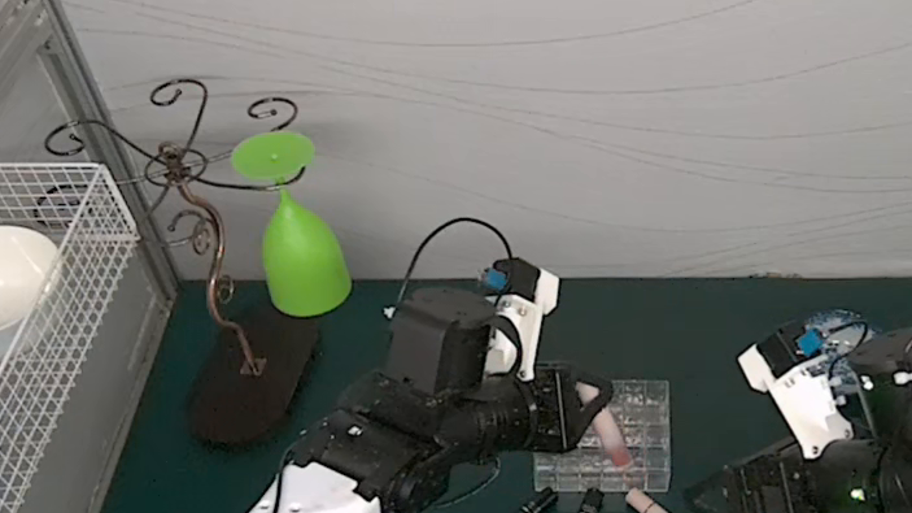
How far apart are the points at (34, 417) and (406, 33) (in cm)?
55.0
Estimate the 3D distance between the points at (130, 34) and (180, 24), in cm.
5.8
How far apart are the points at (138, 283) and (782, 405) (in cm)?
91.4
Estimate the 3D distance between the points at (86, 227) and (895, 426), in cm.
61.4
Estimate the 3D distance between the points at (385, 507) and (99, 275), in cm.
37.1
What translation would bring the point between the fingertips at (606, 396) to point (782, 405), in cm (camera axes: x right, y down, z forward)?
12.2, 0.2, -12.9
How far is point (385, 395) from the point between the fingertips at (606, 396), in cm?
22.7
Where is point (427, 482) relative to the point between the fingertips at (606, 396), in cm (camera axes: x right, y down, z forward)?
-11.8, 4.8, -19.4
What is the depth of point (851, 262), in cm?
127.2
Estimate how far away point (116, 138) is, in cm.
106.9
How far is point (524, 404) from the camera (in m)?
0.70
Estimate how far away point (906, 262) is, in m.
1.29
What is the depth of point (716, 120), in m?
1.11
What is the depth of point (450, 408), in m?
0.66
